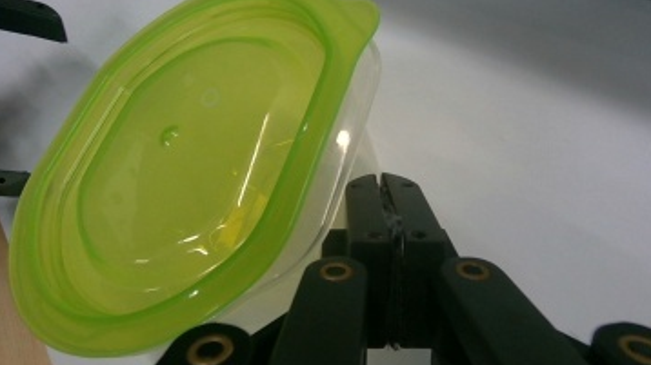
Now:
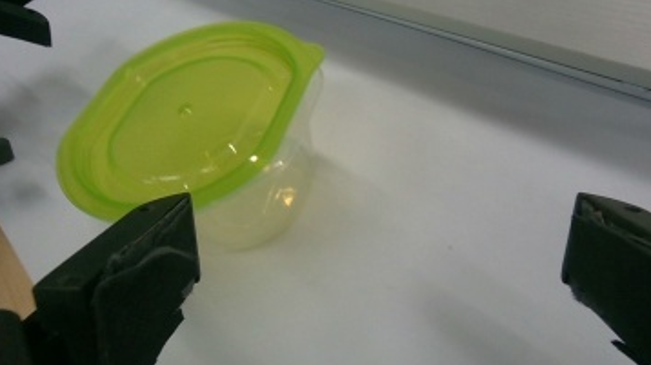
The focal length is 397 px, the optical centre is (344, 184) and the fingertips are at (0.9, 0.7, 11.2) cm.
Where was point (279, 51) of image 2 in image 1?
[305, 19]
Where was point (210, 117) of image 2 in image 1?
[205, 142]
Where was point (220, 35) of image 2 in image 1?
[225, 4]
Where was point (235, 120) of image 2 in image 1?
[242, 143]
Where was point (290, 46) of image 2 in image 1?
[320, 8]
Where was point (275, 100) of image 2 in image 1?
[301, 101]
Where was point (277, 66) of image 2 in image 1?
[303, 43]
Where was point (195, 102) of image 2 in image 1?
[186, 120]
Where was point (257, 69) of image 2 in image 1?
[274, 53]
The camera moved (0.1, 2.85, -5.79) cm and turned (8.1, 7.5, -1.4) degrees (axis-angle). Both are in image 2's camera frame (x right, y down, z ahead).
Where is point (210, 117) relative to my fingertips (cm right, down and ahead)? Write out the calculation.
Same point in image 1: (205, 142)
Lens distortion: small
Without the rotation = (205, 142) rotated by (-8.1, -7.5, 1.4) degrees = (145, 193)
Parallax in y = 193 − 117 = 76 px
Pixels from centre = 193 − 184 = 9 px
Depth = (focal length × move down − pixels from centre × move ahead) / parallax = (397 × 2.85 − 9 × (-5.79)) / 76 = (1131.45 − (-52.11)) / 76 = 1183.56 / 76 = 15.6 cm
Right of the camera = (x − centre x) × depth / focal length = (210 − 344) × 15.6 / 397 = -5.3 cm
Down from the camera = (y − centre y) × depth / focal length = (117 − 184) × 15.6 / 397 = -2.6 cm
Offset = (right, down, depth) − fingertips = (-5.3, -2.6, 15.6) − (0.9, 0.7, 11.2) = (-6.2, -3.3, 4.4) cm
If I closed now, would that point be between the fingertips? no
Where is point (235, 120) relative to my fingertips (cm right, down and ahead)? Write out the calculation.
Same point in image 1: (242, 143)
Lens distortion: small
Without the rotation = (242, 143) rotated by (-8.1, -7.5, 1.4) degrees = (185, 196)
Parallax in y = 196 − 120 = 76 px
Pixels from centre = 196 − 184 = 12 px
Depth = (focal length × move down − pixels from centre × move ahead) / parallax = (397 × 2.85 − 12 × (-5.79)) / 76 = (1131.45 − (-69.48)) / 76 = 1200.93 / 76 = 15.8 cm
Right of the camera = (x − centre x) × depth / focal length = (235 − 344) × 15.8 / 397 = -4.3 cm
Down from the camera = (y − centre y) × depth / focal length = (120 − 184) × 15.8 / 397 = -2.5 cm
Offset = (right, down, depth) − fingertips = (-4.3, -2.5, 15.8) − (0.9, 0.7, 11.2) = (-5.2, -3.2, 4.6) cm
If I closed now, would that point be between the fingertips? no
